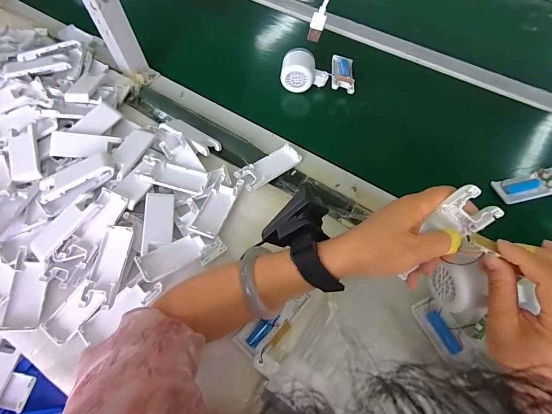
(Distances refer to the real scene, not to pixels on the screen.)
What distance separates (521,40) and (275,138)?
57.4cm

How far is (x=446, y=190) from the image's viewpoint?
287 mm

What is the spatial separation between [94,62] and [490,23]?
0.81 meters

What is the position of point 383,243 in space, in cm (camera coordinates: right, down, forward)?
(8.9, 3.0, 27.2)

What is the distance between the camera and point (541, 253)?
0.25 m

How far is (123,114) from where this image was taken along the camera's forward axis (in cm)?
55.9

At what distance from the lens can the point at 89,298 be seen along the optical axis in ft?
1.30

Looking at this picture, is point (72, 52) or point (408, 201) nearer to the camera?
point (408, 201)

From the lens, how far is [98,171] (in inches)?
18.17

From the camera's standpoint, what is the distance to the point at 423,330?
0.40 meters

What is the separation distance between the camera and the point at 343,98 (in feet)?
1.99

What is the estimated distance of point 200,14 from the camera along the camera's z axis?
2.153 ft

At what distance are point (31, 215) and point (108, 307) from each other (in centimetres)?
17.9

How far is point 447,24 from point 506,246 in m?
0.64

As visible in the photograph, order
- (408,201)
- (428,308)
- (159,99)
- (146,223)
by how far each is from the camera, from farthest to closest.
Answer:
(159,99) → (146,223) → (428,308) → (408,201)

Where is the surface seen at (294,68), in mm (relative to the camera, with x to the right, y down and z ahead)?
(33, -243, 571)

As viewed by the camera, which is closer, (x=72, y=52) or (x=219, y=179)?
(x=219, y=179)

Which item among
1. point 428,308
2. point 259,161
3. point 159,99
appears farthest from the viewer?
point 159,99

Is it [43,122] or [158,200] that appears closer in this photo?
[158,200]

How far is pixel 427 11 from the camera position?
70.8 cm

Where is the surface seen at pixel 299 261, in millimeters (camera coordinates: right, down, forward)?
(21, 49, 294)

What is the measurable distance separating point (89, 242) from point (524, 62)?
2.912ft

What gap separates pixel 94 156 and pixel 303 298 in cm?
35.5
